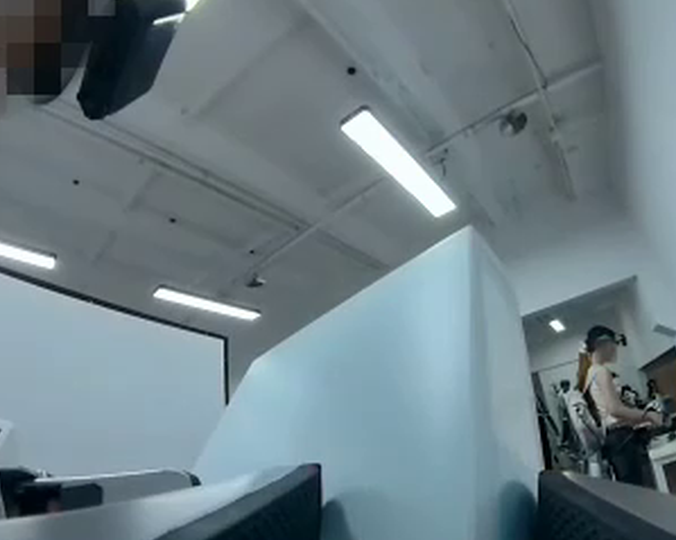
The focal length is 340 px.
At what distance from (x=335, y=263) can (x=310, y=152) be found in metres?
2.024

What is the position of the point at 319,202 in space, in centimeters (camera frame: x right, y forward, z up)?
(-18.8, 347.1, 67.7)

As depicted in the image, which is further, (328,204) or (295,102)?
(328,204)

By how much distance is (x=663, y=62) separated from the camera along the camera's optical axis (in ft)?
3.066

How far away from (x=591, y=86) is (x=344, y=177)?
85.56 inches

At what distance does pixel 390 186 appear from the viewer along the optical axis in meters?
3.266

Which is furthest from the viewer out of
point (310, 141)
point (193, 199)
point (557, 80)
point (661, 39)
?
point (193, 199)

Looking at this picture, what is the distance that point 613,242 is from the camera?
2.597 meters

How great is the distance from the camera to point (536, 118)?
230.2 centimetres

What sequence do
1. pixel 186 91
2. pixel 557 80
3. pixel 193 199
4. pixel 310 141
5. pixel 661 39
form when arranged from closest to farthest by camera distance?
pixel 661 39 < pixel 557 80 < pixel 186 91 < pixel 310 141 < pixel 193 199

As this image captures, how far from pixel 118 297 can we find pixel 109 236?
5.097ft

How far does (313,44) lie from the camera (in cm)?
204.3

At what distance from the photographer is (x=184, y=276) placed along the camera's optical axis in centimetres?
478.9

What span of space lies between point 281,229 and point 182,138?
1604 mm

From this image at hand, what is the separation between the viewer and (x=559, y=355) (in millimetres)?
5270

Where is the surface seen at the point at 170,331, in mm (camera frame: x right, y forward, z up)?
(-641, 1279, -219)

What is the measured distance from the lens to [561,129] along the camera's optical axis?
7.185 feet

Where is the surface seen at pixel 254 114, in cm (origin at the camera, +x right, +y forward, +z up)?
(-64.8, 252.8, 115.9)

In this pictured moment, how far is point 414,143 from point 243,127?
135.6 centimetres

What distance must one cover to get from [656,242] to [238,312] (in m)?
4.237

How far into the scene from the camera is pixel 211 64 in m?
2.128

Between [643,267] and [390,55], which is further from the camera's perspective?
[643,267]

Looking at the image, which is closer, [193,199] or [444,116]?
[444,116]
